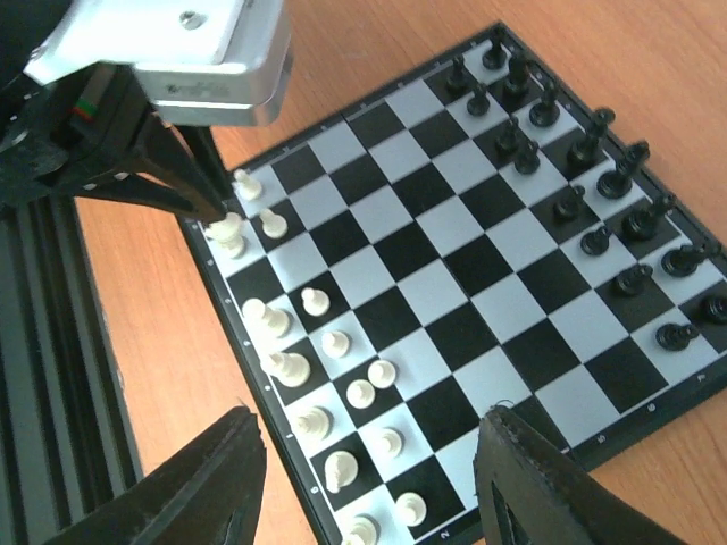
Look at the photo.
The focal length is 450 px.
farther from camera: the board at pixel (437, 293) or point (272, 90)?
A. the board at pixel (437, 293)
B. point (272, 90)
A

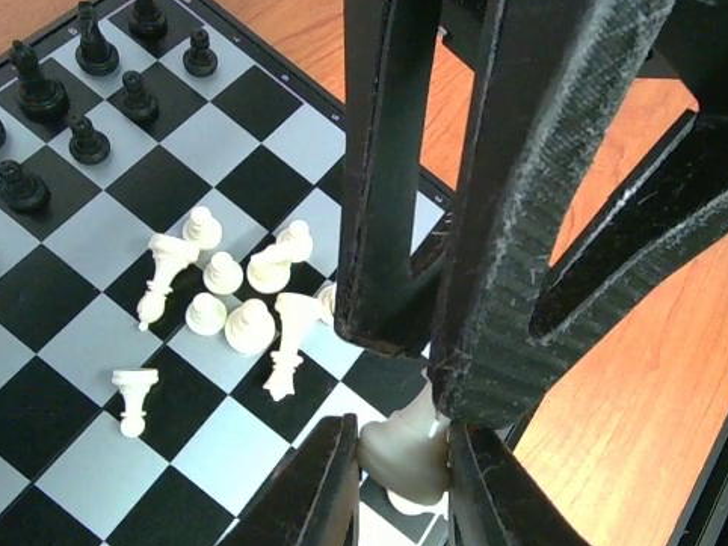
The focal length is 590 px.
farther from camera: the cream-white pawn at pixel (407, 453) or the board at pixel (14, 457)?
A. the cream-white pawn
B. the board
B

